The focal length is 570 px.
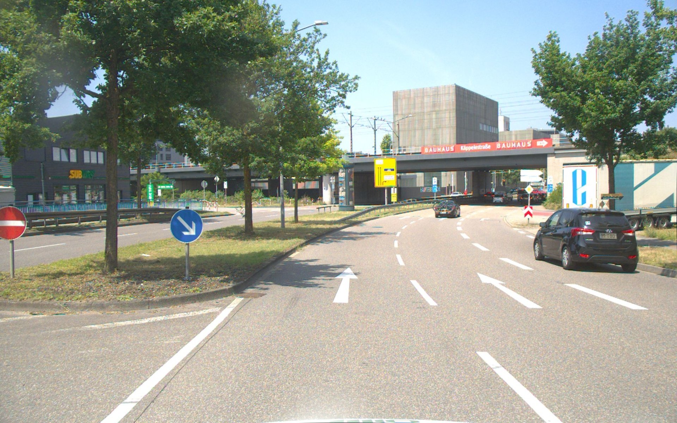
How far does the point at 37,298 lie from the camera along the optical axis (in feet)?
27.6

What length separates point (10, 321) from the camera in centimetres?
758

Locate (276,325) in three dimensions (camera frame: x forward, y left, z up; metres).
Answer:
(7.50, 0.89, -1.48)

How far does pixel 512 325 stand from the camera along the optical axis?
306 inches

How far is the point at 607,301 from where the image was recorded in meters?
9.76

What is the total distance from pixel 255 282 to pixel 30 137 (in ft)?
61.5

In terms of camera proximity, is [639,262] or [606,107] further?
[606,107]

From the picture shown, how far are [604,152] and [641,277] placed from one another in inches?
334

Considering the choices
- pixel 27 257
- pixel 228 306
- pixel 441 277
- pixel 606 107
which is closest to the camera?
pixel 228 306

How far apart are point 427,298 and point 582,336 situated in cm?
311

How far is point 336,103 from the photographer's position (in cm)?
2662

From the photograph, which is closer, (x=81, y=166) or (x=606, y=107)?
(x=606, y=107)

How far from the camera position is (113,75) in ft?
35.9

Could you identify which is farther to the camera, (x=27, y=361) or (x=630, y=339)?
(x=630, y=339)

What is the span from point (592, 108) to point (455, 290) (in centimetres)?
1214

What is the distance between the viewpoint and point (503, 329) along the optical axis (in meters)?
7.55

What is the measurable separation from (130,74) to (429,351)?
8.21 metres

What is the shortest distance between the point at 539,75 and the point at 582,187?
13.2m

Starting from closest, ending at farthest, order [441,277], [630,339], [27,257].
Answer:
[630,339] → [441,277] → [27,257]

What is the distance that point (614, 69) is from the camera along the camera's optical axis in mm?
20155

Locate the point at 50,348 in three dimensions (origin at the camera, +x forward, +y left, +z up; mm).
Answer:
(6137, 3159, -1443)

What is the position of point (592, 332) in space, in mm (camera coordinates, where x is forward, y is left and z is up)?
(7333, -3200, -1528)

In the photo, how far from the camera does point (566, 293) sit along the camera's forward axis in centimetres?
1058
